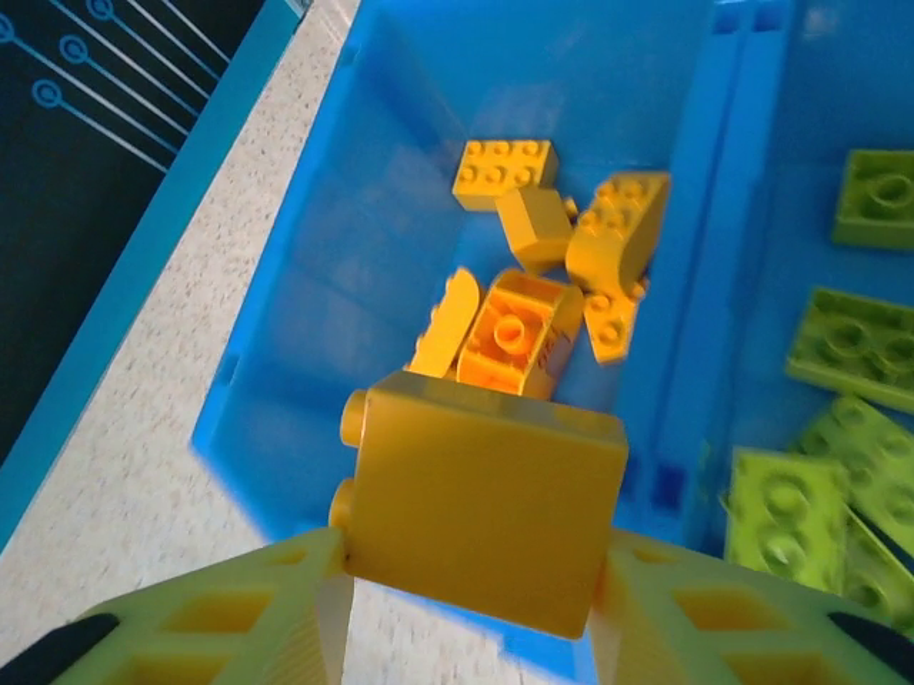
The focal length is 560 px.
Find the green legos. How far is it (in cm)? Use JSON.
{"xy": [859, 343], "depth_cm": 20.0}
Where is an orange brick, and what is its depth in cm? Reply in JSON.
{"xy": [486, 500], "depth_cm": 8.2}
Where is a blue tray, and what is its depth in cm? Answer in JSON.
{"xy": [357, 257], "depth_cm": 24.7}
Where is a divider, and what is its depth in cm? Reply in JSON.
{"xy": [716, 287], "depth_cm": 14.0}
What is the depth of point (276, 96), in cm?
42.8
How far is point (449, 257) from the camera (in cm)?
30.3
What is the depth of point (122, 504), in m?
0.36
